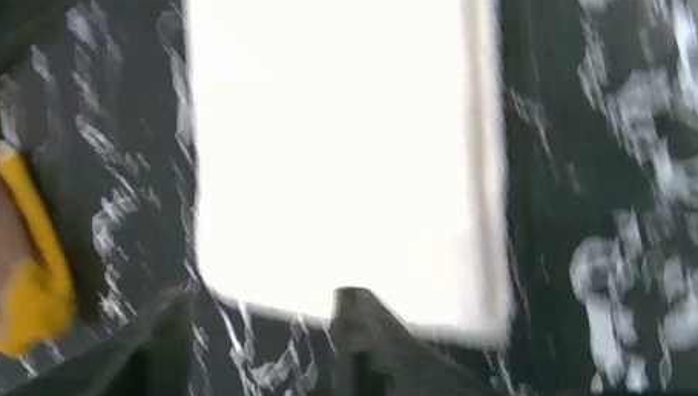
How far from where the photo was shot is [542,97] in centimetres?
26.4

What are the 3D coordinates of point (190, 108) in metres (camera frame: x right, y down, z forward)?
(-0.090, -0.050, 0.372)

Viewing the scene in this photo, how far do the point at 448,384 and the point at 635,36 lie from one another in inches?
7.65

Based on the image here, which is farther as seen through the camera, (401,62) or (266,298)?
(266,298)

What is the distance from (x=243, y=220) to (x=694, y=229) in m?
0.20

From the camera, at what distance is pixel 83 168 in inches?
17.34

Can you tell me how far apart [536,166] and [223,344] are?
0.22 m

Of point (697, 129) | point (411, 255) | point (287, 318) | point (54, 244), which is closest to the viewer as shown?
point (697, 129)

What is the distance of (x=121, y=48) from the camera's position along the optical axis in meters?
0.40

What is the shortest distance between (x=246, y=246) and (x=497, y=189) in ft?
0.46

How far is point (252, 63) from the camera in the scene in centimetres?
32.1

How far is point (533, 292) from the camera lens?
0.28 metres

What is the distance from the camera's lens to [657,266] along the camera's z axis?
0.25 meters

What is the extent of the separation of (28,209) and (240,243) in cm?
21.8

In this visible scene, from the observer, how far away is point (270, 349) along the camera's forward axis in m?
0.37

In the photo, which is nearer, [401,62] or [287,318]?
[401,62]

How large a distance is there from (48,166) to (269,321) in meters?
0.22

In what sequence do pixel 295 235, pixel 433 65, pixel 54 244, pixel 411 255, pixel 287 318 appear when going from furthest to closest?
1. pixel 54 244
2. pixel 287 318
3. pixel 295 235
4. pixel 411 255
5. pixel 433 65

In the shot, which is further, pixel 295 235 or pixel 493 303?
pixel 295 235

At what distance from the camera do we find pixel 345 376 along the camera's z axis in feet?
0.37

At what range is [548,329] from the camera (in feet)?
0.91

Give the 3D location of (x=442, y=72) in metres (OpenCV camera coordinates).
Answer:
(0.036, -0.049, 0.266)

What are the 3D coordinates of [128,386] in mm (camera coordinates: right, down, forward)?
(-29, 25, 85)
